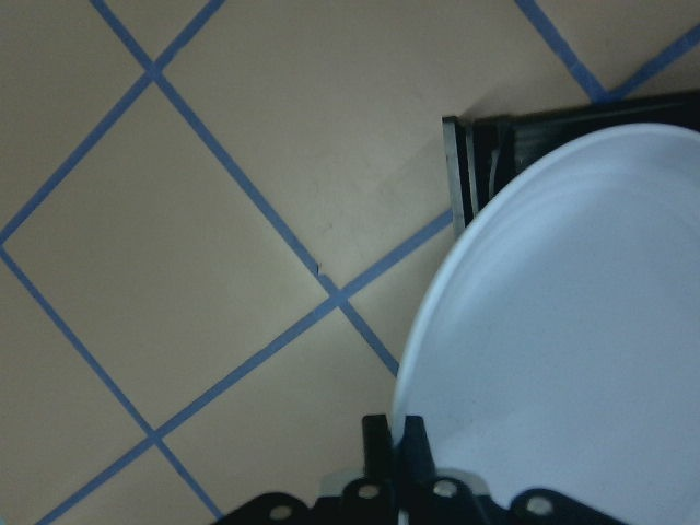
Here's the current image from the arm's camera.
line length point (575, 431) to point (74, 208) (cm): 42.7
farthest of point (237, 114) and point (185, 481): point (185, 481)
point (328, 242) to point (237, 114) dist (cm): 12.2
camera depth of point (604, 83) (cm): 33.2
lens-to-point (575, 431) distance (cm): 21.5
point (665, 505) depth estimate (cm): 21.5
point (328, 242) distance from viewpoint (cm): 40.0
